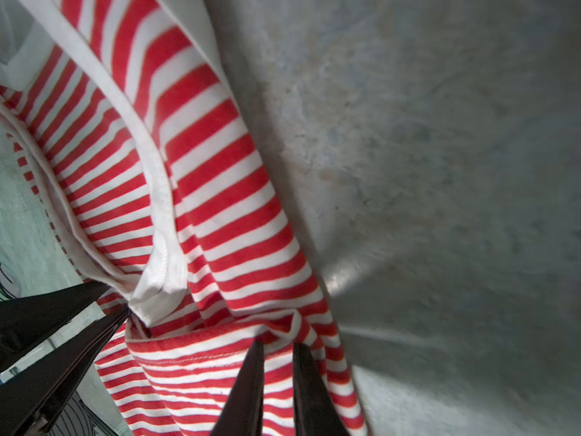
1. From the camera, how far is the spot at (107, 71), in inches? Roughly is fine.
The depth is 3 in.
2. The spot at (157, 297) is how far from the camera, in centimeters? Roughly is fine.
13 cm, roughly.
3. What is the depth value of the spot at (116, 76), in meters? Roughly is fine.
0.08 m.
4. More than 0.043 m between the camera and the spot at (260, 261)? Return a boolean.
true
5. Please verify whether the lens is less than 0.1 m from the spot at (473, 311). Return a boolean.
true
